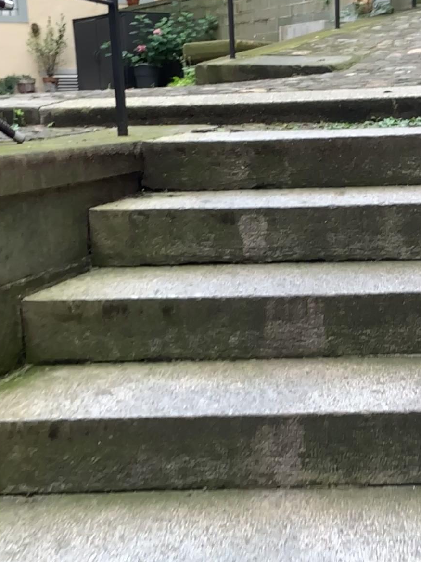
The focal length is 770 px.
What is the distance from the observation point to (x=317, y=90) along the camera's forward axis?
10.3 feet

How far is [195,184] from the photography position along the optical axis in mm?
2512

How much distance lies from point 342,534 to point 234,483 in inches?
11.8

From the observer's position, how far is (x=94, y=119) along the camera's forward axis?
320cm

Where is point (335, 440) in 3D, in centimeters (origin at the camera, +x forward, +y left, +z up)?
(172, -28, -36)

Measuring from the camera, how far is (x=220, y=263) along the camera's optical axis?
2276 millimetres

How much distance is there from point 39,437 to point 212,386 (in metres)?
0.41

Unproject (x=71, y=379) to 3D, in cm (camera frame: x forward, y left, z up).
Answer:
(197, 34, -24)

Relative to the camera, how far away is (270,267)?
217 cm

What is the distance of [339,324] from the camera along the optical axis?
1986 millimetres

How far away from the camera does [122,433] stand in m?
1.75

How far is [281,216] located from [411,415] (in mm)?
803

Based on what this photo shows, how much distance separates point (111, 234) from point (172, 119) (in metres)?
0.86

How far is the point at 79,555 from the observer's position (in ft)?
5.00

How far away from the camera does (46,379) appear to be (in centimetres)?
197

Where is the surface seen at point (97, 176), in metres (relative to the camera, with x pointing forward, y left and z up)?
(2.37, 0.34, 0.32)
